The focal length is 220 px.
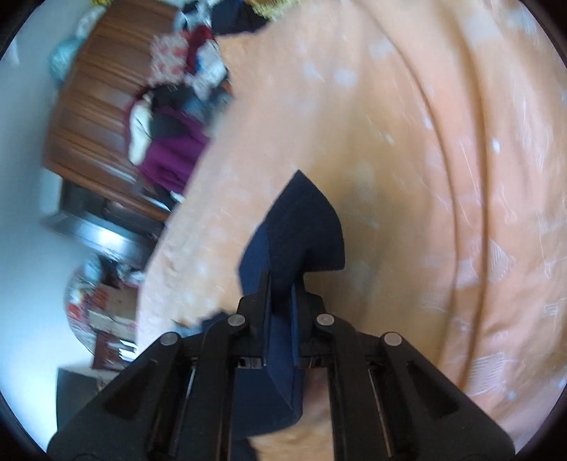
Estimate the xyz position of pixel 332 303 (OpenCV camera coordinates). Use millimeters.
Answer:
(52, 74, 213)

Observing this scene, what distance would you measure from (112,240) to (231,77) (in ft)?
7.203

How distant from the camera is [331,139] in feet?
0.971

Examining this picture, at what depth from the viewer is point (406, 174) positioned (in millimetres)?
192

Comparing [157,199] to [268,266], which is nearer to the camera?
[268,266]

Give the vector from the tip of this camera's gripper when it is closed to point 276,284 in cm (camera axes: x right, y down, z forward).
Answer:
(-0.4, -0.7, -1.0)

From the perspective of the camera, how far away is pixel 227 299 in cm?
37.5

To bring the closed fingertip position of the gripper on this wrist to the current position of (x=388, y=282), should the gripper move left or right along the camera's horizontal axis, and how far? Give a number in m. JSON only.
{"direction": "right", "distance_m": 0.093}

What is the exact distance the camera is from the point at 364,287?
0.191 metres

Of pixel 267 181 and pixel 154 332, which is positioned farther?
pixel 154 332

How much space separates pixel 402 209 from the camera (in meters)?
0.187

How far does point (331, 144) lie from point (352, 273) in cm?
18.6

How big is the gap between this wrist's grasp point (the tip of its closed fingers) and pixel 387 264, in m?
0.108

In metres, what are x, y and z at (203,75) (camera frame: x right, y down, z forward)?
(-0.542, -1.081, 1.171)

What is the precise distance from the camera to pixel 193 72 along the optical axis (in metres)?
1.152

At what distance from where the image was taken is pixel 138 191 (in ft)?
6.025

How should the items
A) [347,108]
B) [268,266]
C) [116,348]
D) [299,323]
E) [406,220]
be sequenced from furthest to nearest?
[116,348]
[347,108]
[406,220]
[268,266]
[299,323]

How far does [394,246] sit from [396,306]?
54 millimetres

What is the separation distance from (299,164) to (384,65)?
21.2cm

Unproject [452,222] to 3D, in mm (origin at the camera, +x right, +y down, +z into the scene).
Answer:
(144, -7, 145)

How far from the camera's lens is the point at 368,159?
23.5 centimetres

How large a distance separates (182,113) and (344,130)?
145.4 cm

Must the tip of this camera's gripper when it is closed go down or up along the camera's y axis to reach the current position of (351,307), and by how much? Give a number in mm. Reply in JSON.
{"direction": "down", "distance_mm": 37}

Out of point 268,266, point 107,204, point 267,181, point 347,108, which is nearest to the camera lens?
point 268,266

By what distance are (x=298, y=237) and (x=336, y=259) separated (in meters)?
0.026

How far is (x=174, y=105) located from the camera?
1.233 m

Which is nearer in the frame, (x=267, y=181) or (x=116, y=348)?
(x=267, y=181)
